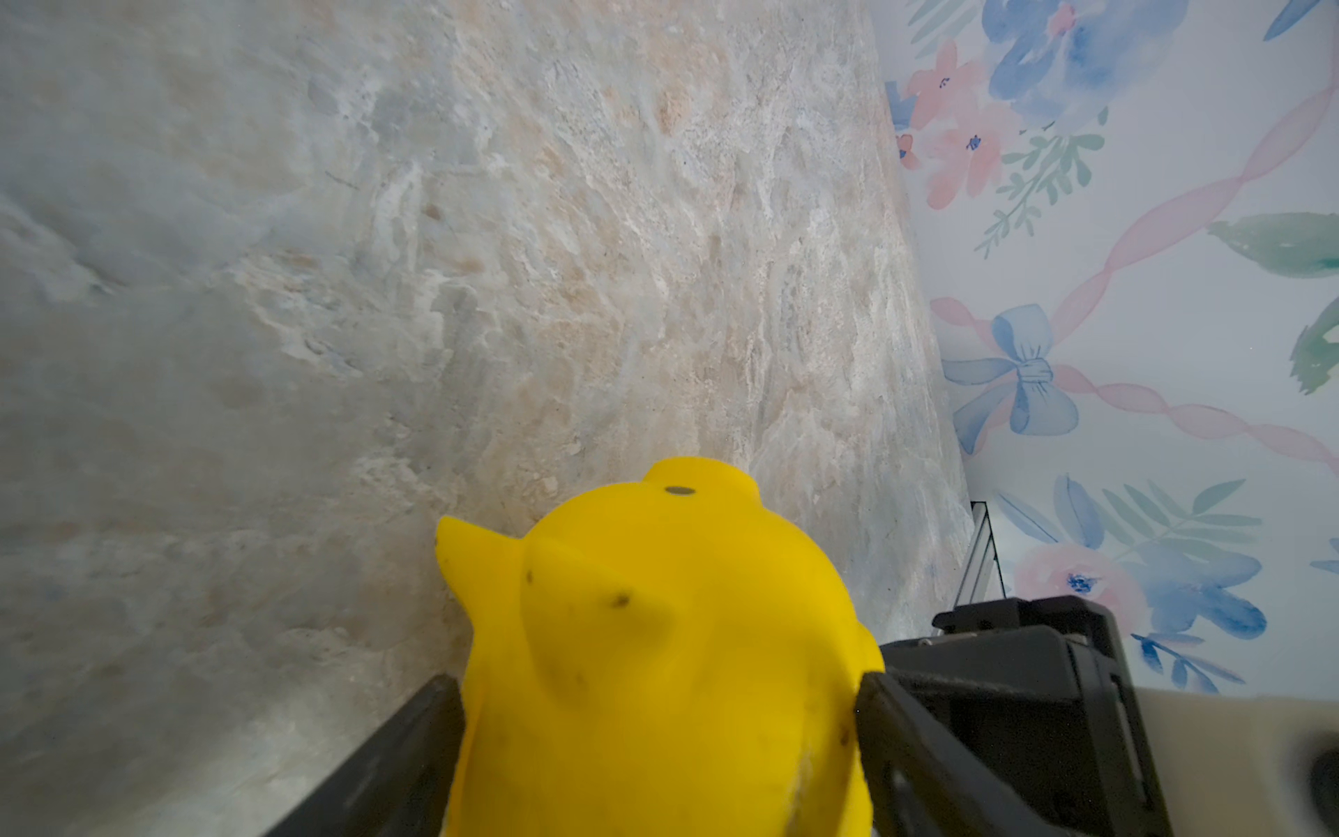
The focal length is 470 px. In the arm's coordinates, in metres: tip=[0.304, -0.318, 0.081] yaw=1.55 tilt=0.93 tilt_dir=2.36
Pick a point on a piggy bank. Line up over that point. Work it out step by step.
Piggy bank: at (699, 702)
Spot straight below the gripper: (660, 691)
Gap right in the picture: about -0.003 m
Gap up in the picture: about 0.003 m
Picture right, in the arm's axes = (cos(yaw), sin(yaw)) = (cos(1.55), sin(1.55)) = (0.021, 1.000)
Picture up, in the arm's axes = (-sin(yaw), cos(yaw)) = (-1.000, 0.021)
Move = gap right * picture right + gap up * picture up = -0.003 * (0.021, 1.000) + 0.003 * (-1.000, 0.021) = (-0.003, -0.003) m
Target = tip + move = (0.304, -0.318) + (-0.003, -0.003) = (0.301, -0.321) m
Distance to move = sqrt((-0.003)^2 + (-0.003)^2) = 0.004 m
Lined up before moving (within 0.02 m)? 0.004 < 0.02, so yes
